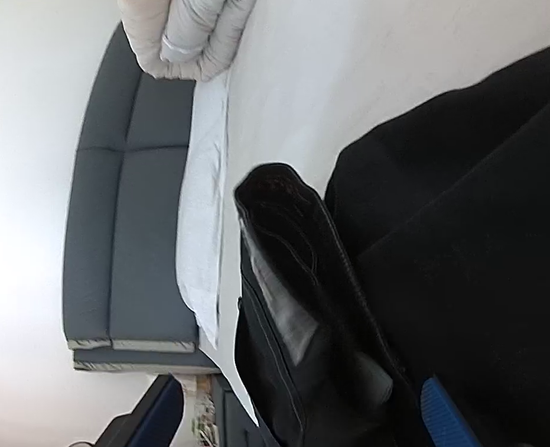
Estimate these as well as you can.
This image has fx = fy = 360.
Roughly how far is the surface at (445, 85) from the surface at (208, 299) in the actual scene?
93cm

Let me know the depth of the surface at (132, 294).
130cm

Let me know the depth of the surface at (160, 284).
132cm

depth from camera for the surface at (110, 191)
141cm

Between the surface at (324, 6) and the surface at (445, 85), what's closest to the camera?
the surface at (445, 85)

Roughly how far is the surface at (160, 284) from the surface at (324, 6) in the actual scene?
119cm

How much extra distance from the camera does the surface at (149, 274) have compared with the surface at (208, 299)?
33cm

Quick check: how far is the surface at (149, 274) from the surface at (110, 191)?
40cm

